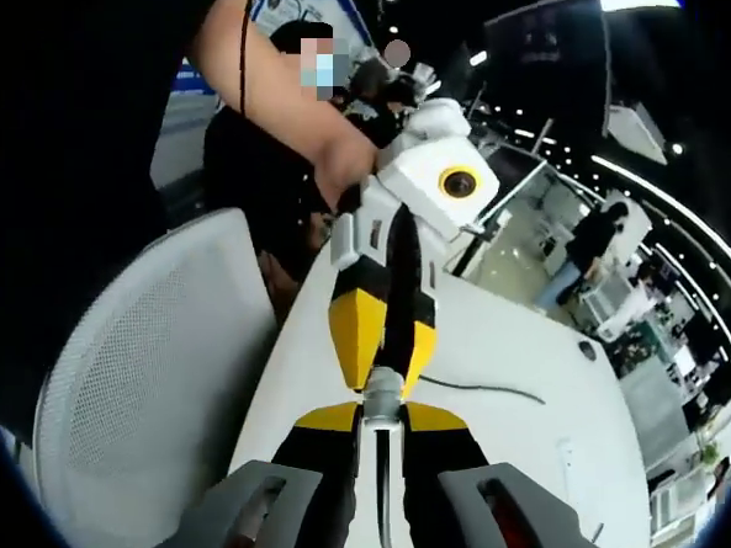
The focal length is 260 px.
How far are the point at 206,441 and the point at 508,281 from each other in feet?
10.013

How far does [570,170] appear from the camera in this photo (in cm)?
385.7

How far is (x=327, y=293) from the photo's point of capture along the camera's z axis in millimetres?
458

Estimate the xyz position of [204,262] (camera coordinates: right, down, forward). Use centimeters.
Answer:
(-18.9, -1.3, 26.3)

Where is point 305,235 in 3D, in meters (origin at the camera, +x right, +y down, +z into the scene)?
(-0.201, -0.127, 0.846)

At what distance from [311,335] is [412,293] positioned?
0.259 meters

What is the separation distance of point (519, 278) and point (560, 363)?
8.830 ft

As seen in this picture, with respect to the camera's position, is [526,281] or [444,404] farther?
[526,281]

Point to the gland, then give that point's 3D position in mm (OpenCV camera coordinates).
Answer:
(382,395), at (7, 53, 105)

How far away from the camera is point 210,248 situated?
26.8 centimetres

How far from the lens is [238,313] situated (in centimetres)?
33.8

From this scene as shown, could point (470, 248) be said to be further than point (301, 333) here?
Yes

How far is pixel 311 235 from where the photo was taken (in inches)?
33.92

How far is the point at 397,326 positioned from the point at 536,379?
0.540 m

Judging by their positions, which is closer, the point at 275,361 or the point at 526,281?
the point at 275,361

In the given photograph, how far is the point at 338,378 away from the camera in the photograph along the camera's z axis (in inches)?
13.31

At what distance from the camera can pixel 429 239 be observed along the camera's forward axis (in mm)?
177

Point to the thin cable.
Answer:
(385, 482)

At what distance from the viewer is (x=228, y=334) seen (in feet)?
1.032
